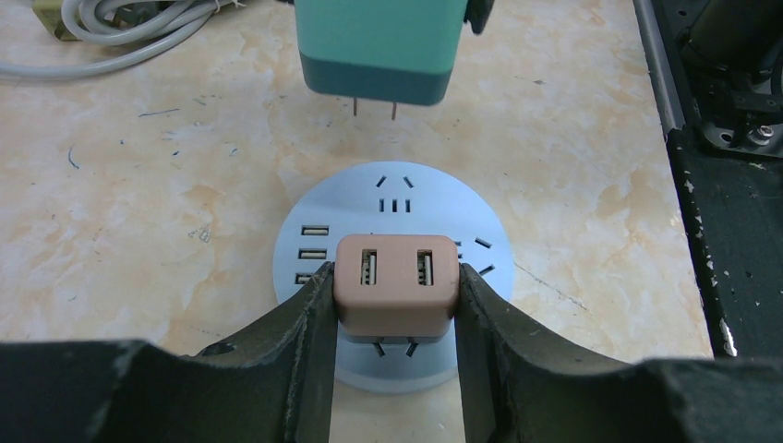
<question>Measured from the gripper fingertips, where does the pink plug sit? Use millimetres and the camera axes x right, y down, z forward, and give x, y, z.</question>
<answer>(0, -1, -25)</answer>
<question>The round blue socket's position minus the fingertip position, in camera axes x right, y down, z forward, units of millimetres: what is it?</question>
<answer>(0, -31, 44)</answer>
